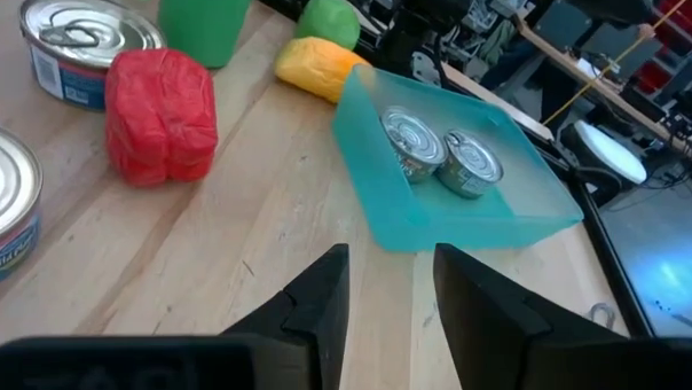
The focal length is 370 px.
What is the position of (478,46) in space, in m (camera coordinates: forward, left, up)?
(2.030, -0.733, 0.822)

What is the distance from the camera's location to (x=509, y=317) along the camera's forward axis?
0.205 ft

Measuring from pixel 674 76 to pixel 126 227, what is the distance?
16.349 feet

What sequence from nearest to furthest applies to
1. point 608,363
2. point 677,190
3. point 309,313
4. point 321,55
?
point 608,363
point 309,313
point 321,55
point 677,190

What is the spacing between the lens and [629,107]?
196.6 cm

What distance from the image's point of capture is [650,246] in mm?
2860

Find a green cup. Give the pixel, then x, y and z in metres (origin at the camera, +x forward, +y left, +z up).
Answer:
[206, 21], at (0.325, 0.122, 0.152)

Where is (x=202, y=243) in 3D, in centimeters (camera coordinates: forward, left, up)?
(24.9, 9.6, -3.2)

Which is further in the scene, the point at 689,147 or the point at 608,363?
the point at 689,147

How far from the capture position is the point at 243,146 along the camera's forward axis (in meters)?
0.321

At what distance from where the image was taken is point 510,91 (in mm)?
2355

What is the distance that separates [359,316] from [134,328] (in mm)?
143

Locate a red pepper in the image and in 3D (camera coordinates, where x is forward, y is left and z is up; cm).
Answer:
(162,117), at (22.3, 11.0, 4.6)

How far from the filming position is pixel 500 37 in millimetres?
2015

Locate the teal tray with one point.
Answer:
[386, 211]

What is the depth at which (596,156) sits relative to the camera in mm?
1738

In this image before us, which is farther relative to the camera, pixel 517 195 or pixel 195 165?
pixel 517 195

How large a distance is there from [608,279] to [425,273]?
0.315 meters

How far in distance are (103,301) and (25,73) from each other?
18.3 cm

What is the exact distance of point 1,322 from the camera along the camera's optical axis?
0.584ft
